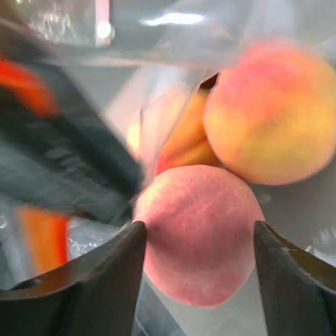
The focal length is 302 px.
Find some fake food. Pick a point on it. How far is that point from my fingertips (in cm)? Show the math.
Where the fingertips would meet: pixel (199, 227), depth ≈ 14.9 cm
Fake food: pixel (276, 115), depth ≈ 14.8 cm
Ahead = object depth − fingertip depth = 14.8 − 14.9 = -0.1 cm
Right of the fingertips ≈ 3.8 cm
Down from the fingertips ≈ -5.5 cm
Straight-line distance = √(ahead² + right² + down²) = √((-0.1)² + 3.8² + (-5.5)²) = 6.7 cm
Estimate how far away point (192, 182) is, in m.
0.151
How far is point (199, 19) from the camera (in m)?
0.275
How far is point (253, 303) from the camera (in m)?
0.229
